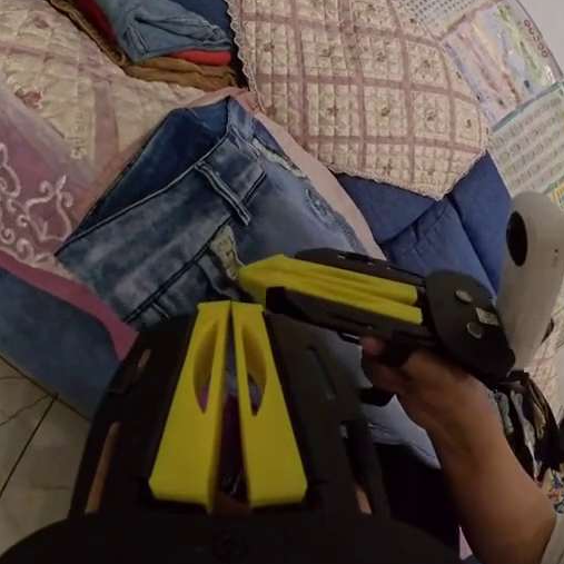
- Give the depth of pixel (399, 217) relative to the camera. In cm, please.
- about 91.4 centimeters
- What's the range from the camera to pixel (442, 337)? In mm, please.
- about 145 millimeters
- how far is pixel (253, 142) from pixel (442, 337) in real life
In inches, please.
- about 17.3 inches
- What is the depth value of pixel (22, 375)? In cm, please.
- about 48.3 centimeters
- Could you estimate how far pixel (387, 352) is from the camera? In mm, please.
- about 162 millimeters
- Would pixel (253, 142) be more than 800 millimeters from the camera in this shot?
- no
